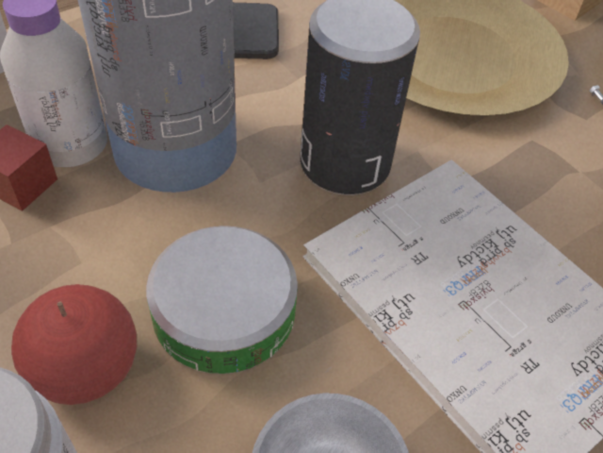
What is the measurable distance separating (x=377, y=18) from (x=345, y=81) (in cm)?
4.4

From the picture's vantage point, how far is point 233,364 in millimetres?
383

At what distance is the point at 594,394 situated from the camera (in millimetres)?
384

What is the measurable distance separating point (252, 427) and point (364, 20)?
24.0cm

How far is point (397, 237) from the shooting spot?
44.7 cm

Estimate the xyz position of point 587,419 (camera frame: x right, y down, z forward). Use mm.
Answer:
(156, 105, 374)

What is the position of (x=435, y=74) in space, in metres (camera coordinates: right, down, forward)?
(0.110, -0.125, 0.567)

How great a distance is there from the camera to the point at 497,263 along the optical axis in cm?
43.7

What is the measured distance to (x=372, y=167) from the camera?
0.462 meters

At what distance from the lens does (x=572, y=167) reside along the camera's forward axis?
51.3 centimetres

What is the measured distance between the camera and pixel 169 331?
1.228 feet

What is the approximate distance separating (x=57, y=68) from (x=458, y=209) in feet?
0.889

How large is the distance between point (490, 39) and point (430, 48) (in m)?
0.058

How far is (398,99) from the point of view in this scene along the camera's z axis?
42.5cm

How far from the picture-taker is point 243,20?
592 millimetres

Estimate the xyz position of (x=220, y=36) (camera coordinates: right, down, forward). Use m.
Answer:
(-0.047, -0.111, 0.406)
